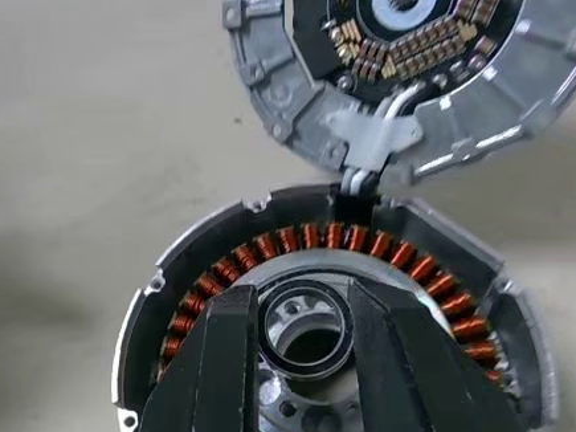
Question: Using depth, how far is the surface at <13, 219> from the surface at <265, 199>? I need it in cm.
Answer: roughly 10.9cm

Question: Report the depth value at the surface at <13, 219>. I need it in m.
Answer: roughly 0.178m

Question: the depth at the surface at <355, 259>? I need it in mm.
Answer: roughly 116mm

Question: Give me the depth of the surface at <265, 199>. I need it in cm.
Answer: roughly 12.1cm

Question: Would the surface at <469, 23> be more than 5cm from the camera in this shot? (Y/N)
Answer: Y

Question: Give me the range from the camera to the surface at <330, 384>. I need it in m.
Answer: roughly 0.111m

